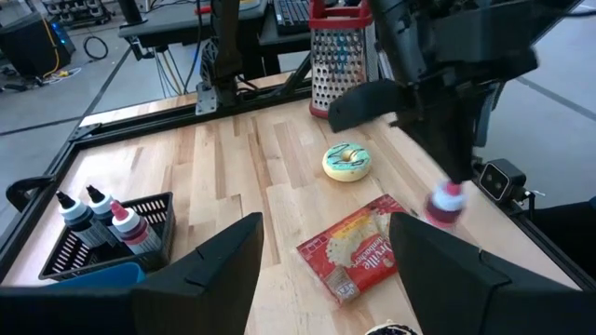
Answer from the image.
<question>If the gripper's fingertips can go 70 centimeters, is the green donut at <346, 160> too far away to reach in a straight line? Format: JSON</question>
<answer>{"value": false}</answer>
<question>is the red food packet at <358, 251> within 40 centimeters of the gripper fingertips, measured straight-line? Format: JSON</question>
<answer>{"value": true}</answer>
